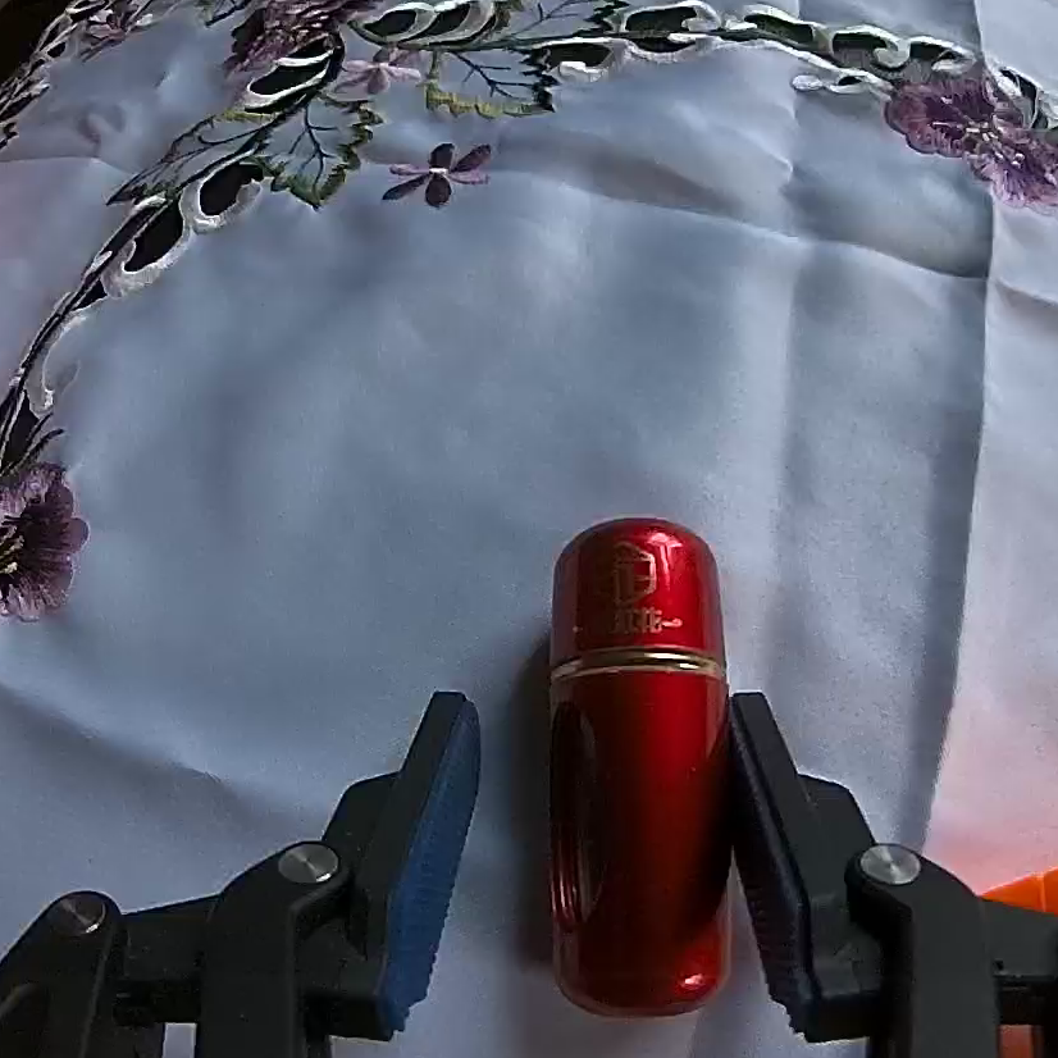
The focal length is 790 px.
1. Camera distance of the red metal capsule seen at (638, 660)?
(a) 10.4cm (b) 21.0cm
a
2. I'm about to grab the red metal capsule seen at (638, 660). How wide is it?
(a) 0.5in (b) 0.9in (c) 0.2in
b
